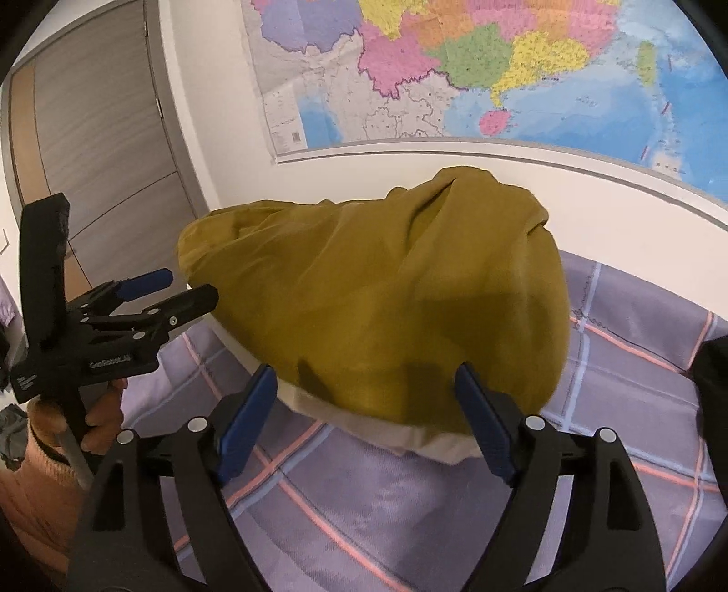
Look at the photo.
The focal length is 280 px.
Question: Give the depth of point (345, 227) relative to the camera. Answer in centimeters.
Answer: 18.5 cm

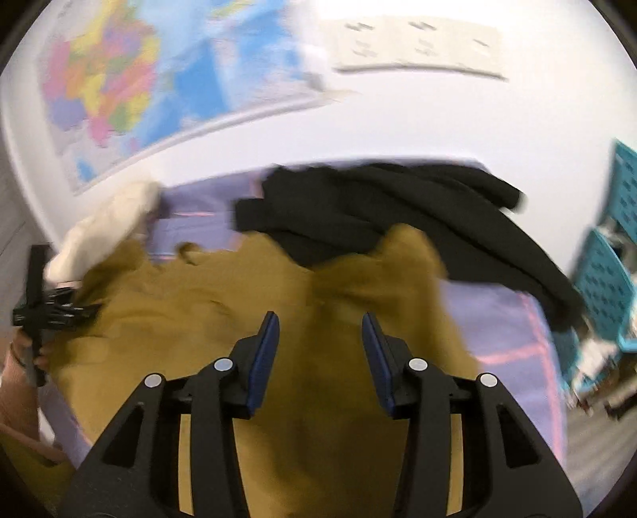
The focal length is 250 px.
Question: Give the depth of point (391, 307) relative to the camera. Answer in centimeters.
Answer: 17.6 cm

